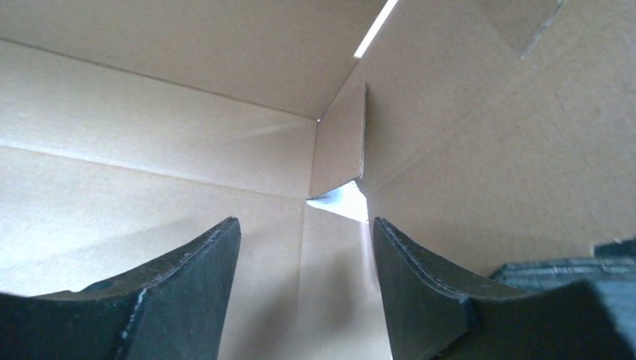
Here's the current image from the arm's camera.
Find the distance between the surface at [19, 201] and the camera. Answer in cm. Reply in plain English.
From the viewpoint of this photo, the surface at [19, 201] is 15.2 centimeters away.
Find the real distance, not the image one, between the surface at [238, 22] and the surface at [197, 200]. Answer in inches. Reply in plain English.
Measured in 3D, the distance from the surface at [238, 22] to the surface at [197, 200] is 3.9 inches.
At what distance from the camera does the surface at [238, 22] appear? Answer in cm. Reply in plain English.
From where the picture was taken, the surface at [238, 22] is about 16.3 centimeters away.
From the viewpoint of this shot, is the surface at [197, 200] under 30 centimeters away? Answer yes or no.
yes
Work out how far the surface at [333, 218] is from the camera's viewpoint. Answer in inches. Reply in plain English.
The surface at [333, 218] sits 8.4 inches from the camera.
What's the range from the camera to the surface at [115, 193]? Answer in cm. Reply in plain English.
Along the camera's viewing axis, the surface at [115, 193] is 16.9 centimeters out.
